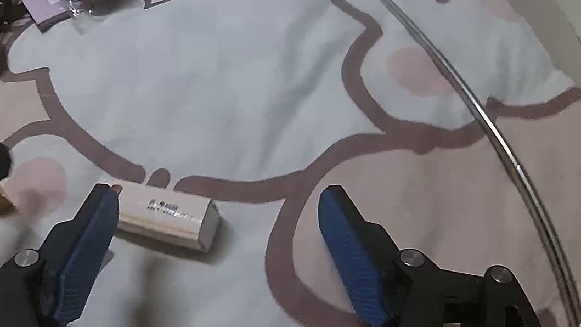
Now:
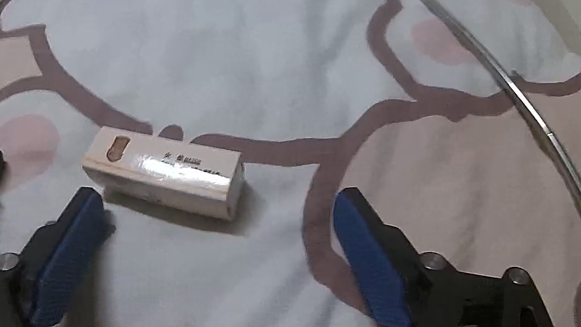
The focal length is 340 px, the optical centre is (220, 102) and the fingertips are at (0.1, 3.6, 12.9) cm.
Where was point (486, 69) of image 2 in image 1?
[461, 98]
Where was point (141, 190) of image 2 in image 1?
[133, 225]
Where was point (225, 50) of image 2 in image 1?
[208, 91]
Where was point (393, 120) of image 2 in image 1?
[357, 154]
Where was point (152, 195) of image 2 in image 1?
[141, 229]
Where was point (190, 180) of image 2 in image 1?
[173, 218]
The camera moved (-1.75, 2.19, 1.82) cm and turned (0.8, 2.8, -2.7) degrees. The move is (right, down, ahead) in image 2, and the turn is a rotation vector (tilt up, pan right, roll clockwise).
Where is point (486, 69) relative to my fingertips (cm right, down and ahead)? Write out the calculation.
Same point in image 1: (461, 98)
Lens distortion: too large to triangulate
Depth ~ 13.8 cm
Right of the camera ~ 14.1 cm
Down from the camera ~ -1.7 cm
Offset = (right, down, depth) - fingertips = (14.1, -1.7, 13.8) - (0.1, 3.6, 12.9) = (14.0, -5.3, 0.9) cm
If I closed now, would that point be between the fingertips? no
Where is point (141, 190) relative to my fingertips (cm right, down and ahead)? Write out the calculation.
Same point in image 1: (133, 225)
Lens distortion: too large to triangulate
Depth ~ 11.0 cm
Right of the camera ~ -2.7 cm
Down from the camera ~ 3.0 cm
Offset = (right, down, depth) - fingertips = (-2.7, 3.0, 11.0) - (0.1, 3.6, 12.9) = (-2.8, -0.6, -1.9) cm
If I closed now, would that point be between the fingertips? maybe
